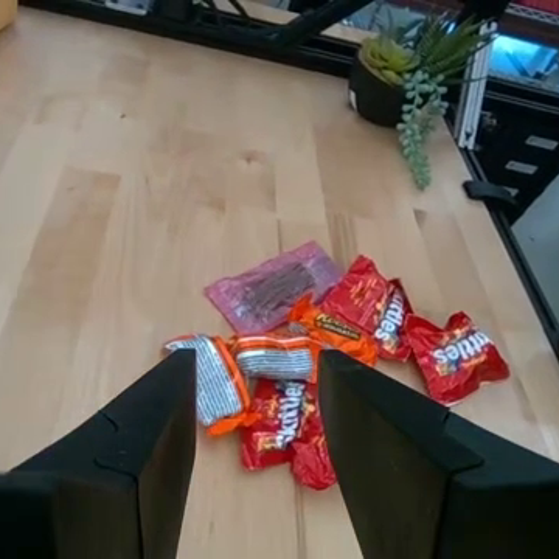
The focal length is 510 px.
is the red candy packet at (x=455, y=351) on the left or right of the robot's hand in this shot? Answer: right
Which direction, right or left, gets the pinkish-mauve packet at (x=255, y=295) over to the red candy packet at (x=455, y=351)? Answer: right
